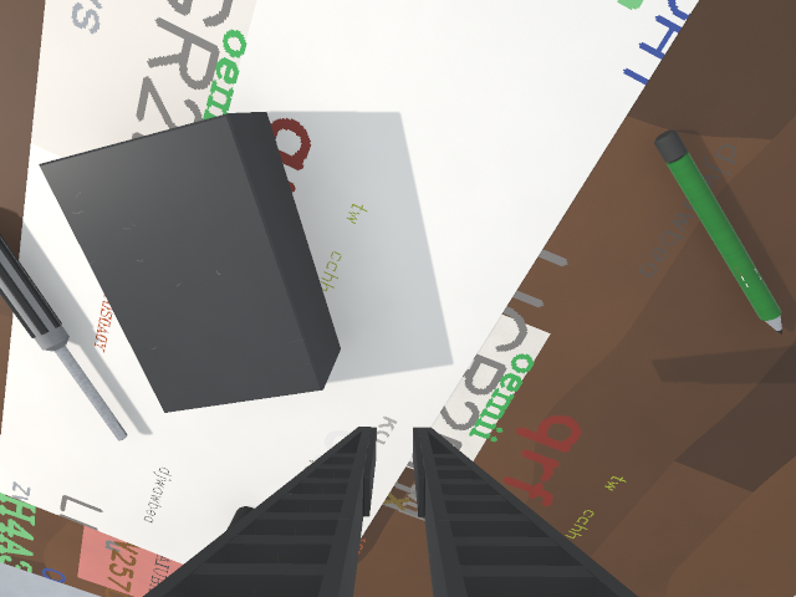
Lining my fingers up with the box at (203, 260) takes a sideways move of 7.1 cm left.
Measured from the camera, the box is 16.9 cm away.
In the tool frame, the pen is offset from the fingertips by 12.4 cm right, 7.3 cm up and 3.0 cm forward.
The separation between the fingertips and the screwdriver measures 18.7 cm.
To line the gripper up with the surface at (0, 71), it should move 16.1 cm left and 13.7 cm up.
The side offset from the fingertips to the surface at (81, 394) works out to 17.1 cm left.
